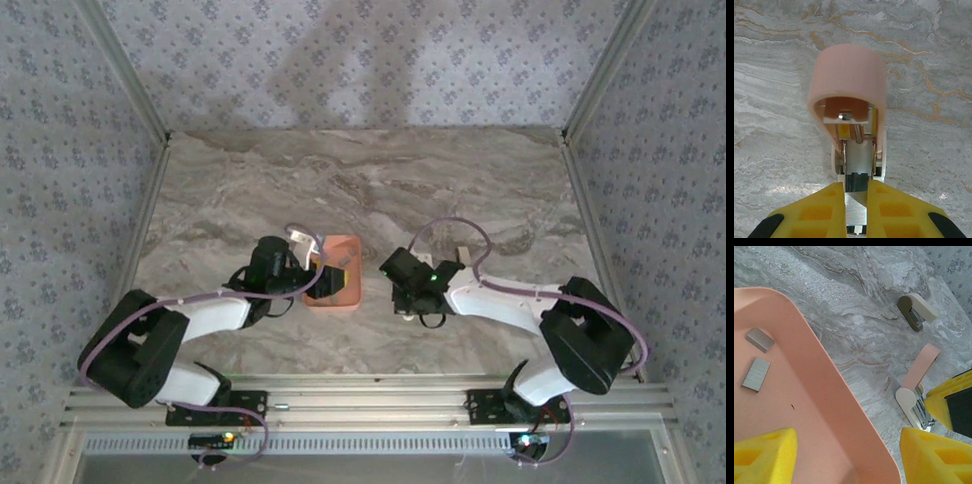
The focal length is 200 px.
teleop check: sideways distance from claw to the open stapler @ 910,405?
[a] right 7.4 cm
[b] left 7.4 cm
[a] right 7.4 cm
How far forward is the open stapler @ 910,405, measured from the fingertips along where the gripper points?
[a] 76.6 cm
[b] 22.1 cm
[c] 41.2 cm
[d] 11.9 cm
[d] 11.9 cm
I'm aiming for the tray @ 834,380: left or right from here?
[a] left
[b] right
[a] left
What forward advance puts the fingertips level with the tray @ 834,380?
[a] 6.1 cm
[b] 3.1 cm
[c] 11.9 cm
[d] 23.1 cm
[a] 6.1 cm
